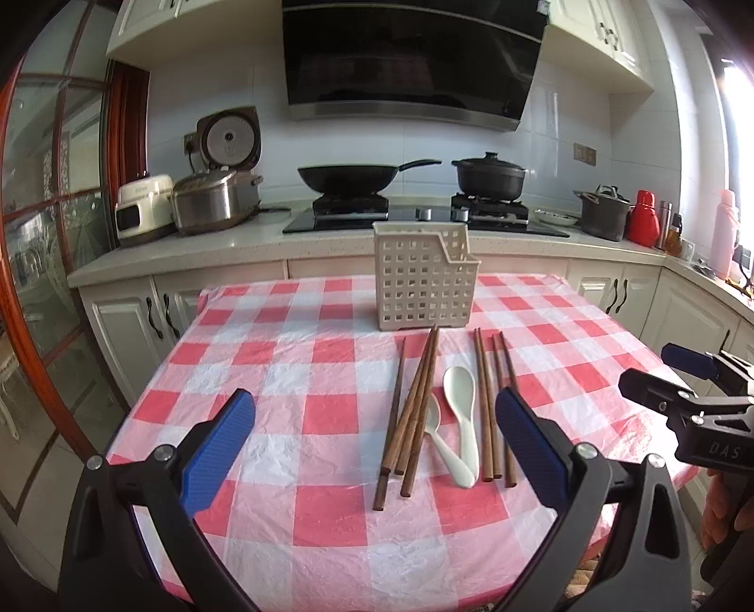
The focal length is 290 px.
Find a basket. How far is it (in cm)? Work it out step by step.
Location: (425, 266)
Edges: (376, 276), (477, 271)
Apparent span = sqrt((477 - 376)^2 + (276 - 271)^2) = 101 px
True span ≈ 14.6 cm
Distance = focal length * true span / apparent span = 290 * 14.6 / 101 = 41.9 cm
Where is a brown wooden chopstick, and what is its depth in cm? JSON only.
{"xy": [406, 485], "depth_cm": 20.0}
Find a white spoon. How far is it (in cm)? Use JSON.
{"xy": [456, 381], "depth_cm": 31.0}
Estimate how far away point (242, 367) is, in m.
0.353
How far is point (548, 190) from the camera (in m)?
1.162
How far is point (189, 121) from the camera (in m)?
0.866
